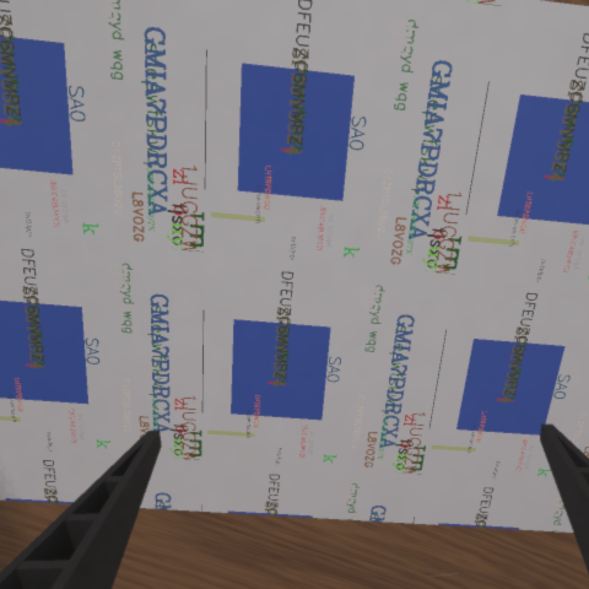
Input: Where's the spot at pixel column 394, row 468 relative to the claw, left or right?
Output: right
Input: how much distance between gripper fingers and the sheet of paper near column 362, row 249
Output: around 9.8 centimeters
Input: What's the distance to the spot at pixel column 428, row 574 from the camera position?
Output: around 30.5 centimeters
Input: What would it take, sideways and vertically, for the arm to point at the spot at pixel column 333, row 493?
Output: left by 0.9 centimeters, down by 9.6 centimeters
